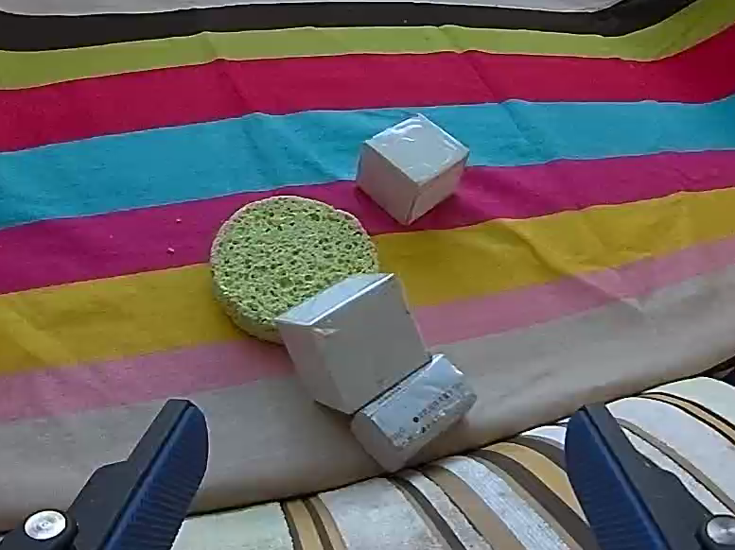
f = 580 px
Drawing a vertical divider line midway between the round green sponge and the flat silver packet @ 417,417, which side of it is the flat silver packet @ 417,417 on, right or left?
right
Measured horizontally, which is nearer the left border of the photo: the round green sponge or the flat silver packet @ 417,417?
the round green sponge
